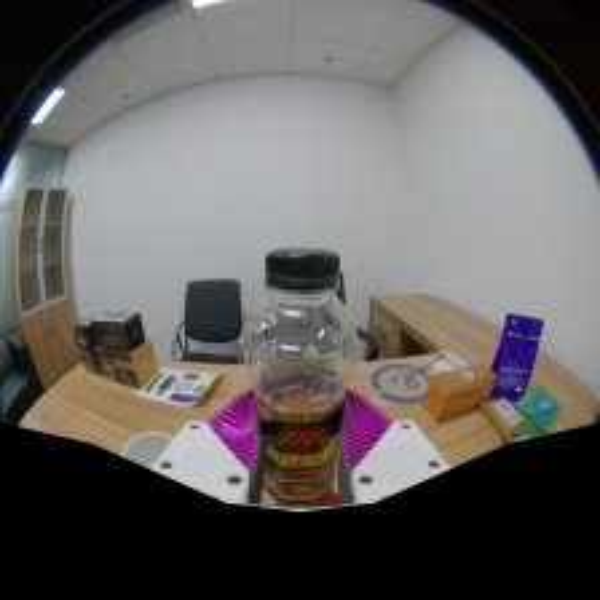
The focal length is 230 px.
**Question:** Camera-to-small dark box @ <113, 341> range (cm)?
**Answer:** 40 centimeters.

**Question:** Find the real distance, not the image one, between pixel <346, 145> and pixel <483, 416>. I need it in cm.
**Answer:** 182 centimeters.

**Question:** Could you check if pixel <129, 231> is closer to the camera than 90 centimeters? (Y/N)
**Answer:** N.

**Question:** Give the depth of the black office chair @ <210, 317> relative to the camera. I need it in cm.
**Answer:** 139 centimeters.

